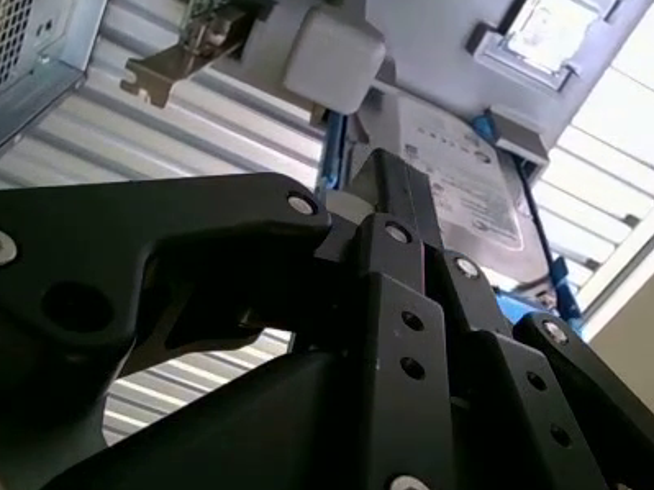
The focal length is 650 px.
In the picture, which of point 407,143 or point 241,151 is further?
point 241,151

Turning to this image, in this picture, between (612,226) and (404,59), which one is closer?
(404,59)

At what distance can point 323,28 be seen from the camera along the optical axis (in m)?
0.21

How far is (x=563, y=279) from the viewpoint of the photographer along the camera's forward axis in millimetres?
269

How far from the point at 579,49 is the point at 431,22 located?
8.0 cm

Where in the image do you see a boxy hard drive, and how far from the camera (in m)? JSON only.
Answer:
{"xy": [472, 189], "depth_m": 0.296}

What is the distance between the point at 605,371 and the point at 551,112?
27.7cm

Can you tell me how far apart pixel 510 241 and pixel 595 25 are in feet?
0.46

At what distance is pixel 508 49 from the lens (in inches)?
12.99

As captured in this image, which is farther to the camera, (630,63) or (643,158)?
(643,158)

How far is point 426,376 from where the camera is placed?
0.08m

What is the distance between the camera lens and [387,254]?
113 millimetres

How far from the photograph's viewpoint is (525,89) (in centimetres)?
35.1

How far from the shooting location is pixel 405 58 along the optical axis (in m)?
0.35

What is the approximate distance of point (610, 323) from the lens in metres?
1.51

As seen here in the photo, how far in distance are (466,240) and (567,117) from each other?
0.487 ft

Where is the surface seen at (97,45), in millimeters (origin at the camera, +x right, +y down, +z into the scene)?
(-127, -111, 361)

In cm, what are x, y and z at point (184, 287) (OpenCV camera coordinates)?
(-2.1, 0.6, 9.9)
